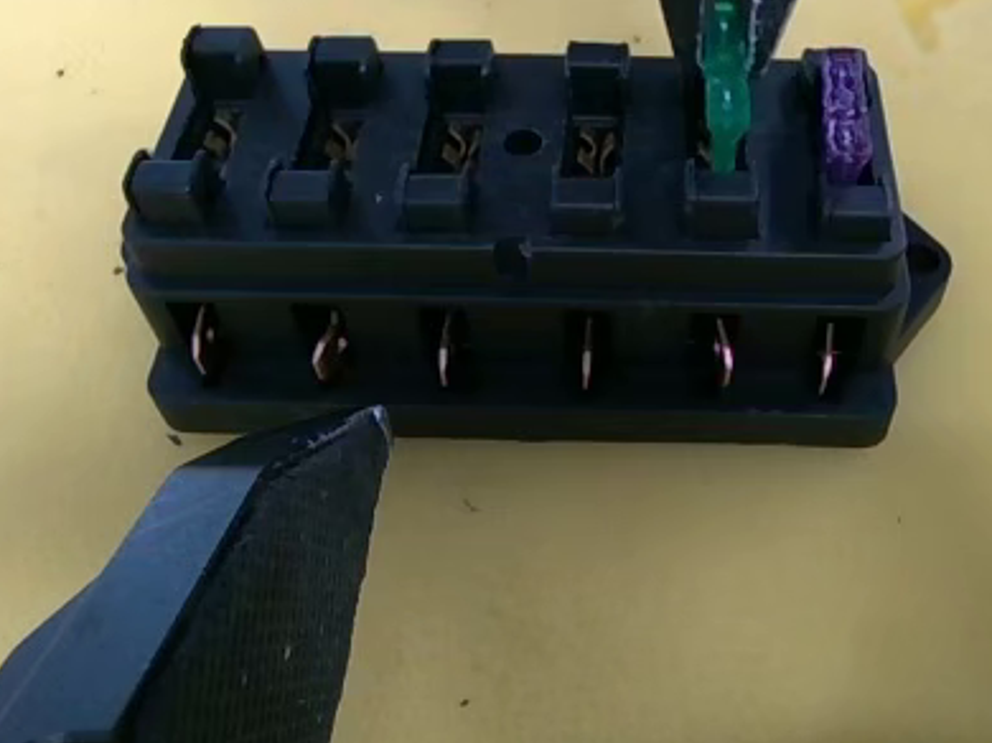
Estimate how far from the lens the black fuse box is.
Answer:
10.9 cm
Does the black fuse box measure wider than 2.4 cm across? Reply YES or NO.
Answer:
YES
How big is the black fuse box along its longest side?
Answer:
10.1 cm
